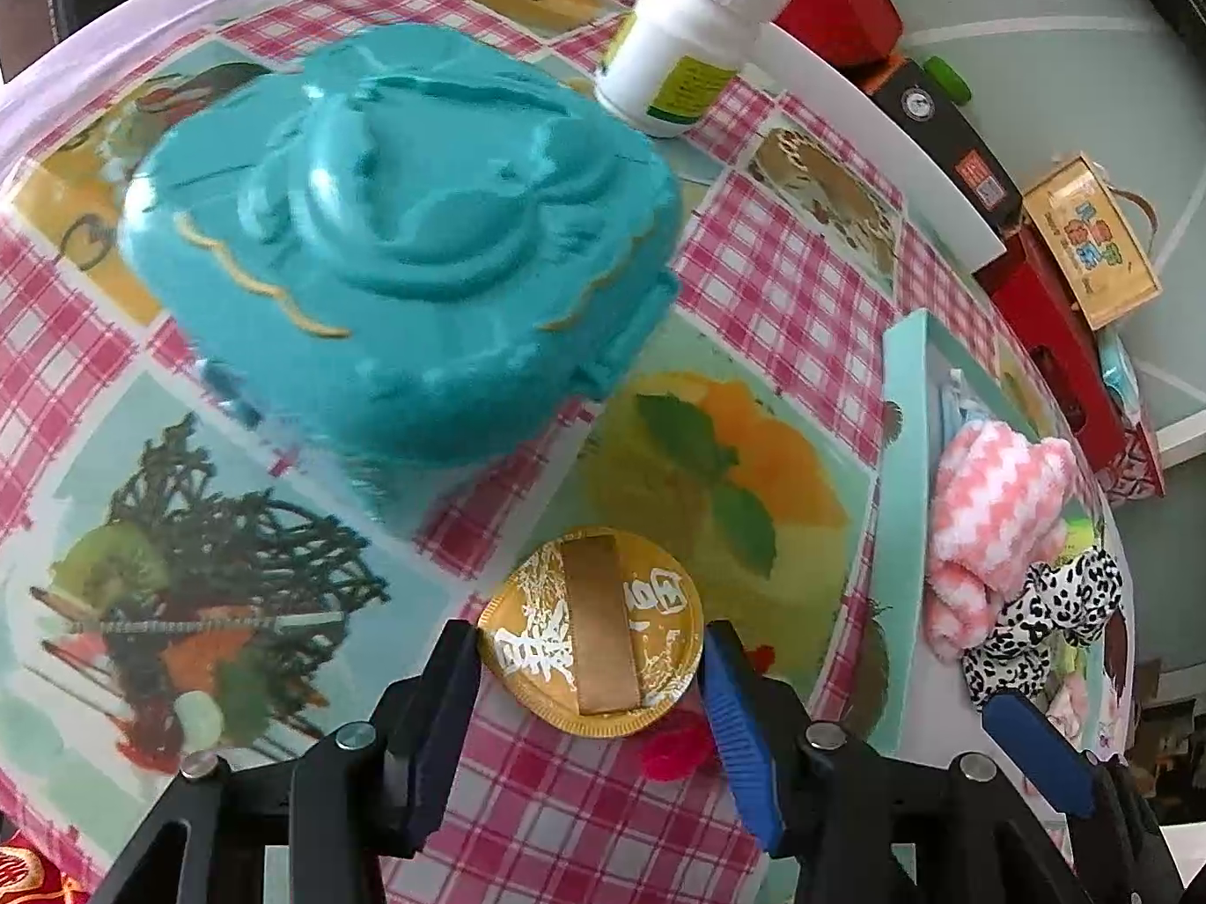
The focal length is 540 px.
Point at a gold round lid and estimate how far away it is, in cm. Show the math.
Pixel: (593, 631)
Edge pixels: (525, 706), (673, 558)
Size in pixels = sqrt((673 - 525)**2 + (706 - 558)**2) = 209 px
True size ~ 4.8 cm
Distance = focal length * true size / size in pixels = 540 * 4.8 / 209 = 12.4 cm
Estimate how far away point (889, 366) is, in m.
0.23
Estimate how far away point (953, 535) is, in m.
0.17
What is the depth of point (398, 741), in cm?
7.7
